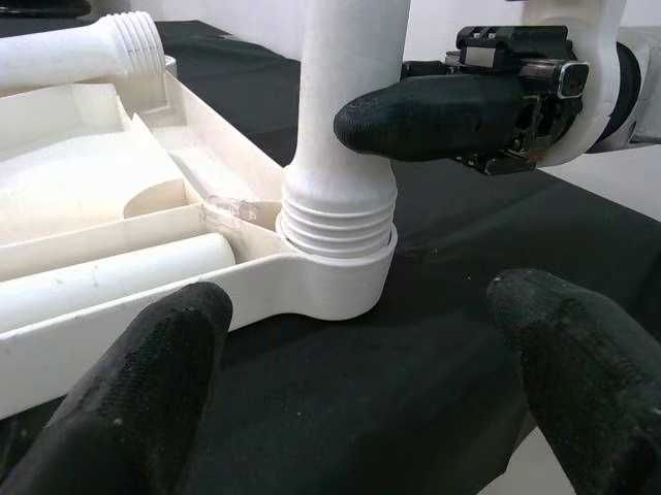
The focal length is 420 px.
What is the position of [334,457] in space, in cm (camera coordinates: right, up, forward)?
(0.0, -7.3, 14.6)

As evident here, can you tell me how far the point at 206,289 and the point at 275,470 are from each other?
0.080m

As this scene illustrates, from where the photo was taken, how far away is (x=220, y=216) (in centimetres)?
18.7

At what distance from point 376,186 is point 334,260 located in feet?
0.117

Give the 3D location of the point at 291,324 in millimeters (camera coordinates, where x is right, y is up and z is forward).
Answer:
(-19, -35, 189)

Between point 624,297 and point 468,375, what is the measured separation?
124 millimetres

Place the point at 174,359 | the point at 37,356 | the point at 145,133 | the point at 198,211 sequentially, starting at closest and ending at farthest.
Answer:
the point at 174,359 < the point at 37,356 < the point at 198,211 < the point at 145,133

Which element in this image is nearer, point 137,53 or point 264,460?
point 264,460

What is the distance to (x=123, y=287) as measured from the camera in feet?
0.506

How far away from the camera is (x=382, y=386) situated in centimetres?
17.0

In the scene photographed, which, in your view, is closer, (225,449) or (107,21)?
(225,449)

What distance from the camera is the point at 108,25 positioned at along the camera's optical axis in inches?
12.92

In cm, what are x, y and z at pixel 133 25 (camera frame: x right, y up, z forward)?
(-16.0, 17.8, 33.5)

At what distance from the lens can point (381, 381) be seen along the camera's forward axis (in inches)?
6.74

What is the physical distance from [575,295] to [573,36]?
5.22 inches

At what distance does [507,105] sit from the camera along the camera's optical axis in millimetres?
147

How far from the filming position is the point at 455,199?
1.028ft

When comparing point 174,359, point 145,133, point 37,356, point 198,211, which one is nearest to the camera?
point 174,359

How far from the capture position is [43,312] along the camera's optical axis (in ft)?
0.464

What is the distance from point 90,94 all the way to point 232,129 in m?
0.121

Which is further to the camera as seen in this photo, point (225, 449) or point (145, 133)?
point (145, 133)

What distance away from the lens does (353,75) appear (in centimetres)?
14.4

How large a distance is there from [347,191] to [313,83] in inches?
1.64
